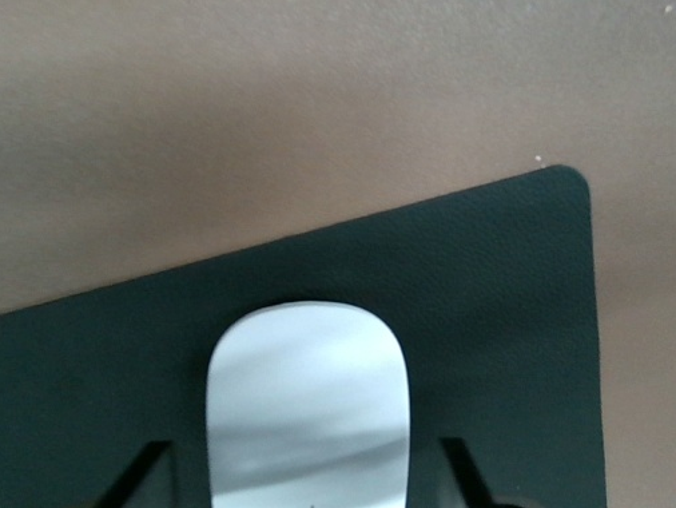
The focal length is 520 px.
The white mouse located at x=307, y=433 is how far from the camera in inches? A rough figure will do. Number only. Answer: 6
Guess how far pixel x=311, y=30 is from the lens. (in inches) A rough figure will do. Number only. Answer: 5
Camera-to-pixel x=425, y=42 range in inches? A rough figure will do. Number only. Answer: 5
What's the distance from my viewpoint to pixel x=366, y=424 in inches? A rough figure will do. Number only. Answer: 6
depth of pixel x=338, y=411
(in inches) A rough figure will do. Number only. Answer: 6
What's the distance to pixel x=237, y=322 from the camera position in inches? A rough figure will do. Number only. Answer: 6
